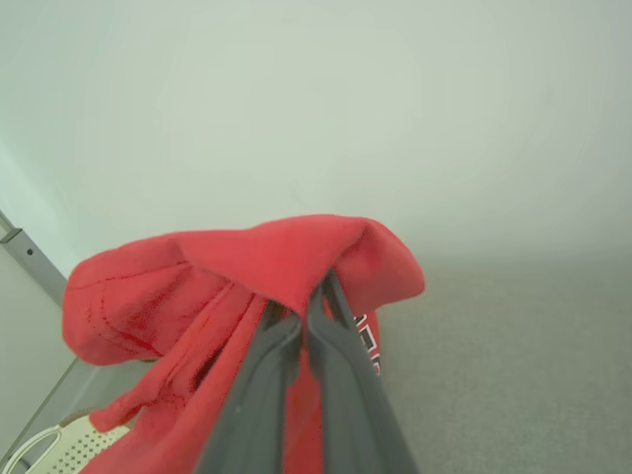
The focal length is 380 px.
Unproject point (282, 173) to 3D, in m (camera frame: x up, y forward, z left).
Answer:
(0.097, 0.571, 0.051)

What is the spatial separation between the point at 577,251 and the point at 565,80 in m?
0.240

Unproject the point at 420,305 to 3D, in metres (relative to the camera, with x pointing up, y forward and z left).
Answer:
(-0.076, 0.408, -0.115)

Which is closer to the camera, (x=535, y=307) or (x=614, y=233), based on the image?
(x=535, y=307)

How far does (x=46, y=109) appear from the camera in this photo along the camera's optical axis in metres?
0.597

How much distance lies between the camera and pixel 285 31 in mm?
460

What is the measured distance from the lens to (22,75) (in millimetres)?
569

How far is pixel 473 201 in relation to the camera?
0.524 meters

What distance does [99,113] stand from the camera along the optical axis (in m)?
0.580

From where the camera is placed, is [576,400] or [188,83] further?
[188,83]

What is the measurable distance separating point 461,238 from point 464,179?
95 mm

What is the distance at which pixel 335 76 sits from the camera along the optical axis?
1.564ft

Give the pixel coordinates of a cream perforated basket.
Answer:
(73, 449)

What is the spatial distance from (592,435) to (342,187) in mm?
406

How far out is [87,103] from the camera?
574 mm

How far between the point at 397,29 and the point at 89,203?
2.017 feet

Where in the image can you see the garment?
[154,307]

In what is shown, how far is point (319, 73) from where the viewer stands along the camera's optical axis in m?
0.479

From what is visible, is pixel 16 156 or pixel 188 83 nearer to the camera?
pixel 188 83
